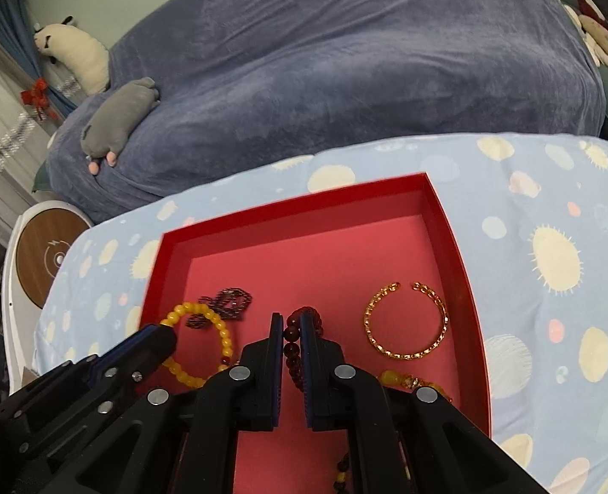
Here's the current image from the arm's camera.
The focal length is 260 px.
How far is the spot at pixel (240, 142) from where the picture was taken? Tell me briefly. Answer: Its depth is about 0.689 meters.
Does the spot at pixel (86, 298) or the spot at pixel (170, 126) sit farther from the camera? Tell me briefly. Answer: It would be the spot at pixel (170, 126).
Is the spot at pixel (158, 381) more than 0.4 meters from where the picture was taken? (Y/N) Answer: N
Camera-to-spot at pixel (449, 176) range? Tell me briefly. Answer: That's 0.228 meters.
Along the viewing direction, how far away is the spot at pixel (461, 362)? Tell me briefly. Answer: I'd estimate 0.133 meters.
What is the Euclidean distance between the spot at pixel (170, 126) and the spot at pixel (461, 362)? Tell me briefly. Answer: Straight line: 0.907 meters.
